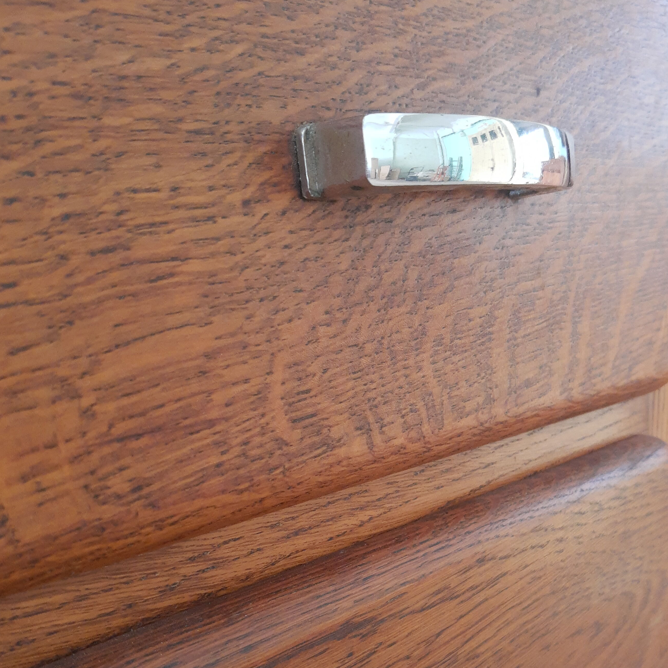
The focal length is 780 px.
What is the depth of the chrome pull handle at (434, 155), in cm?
20.6
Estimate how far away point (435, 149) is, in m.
0.198
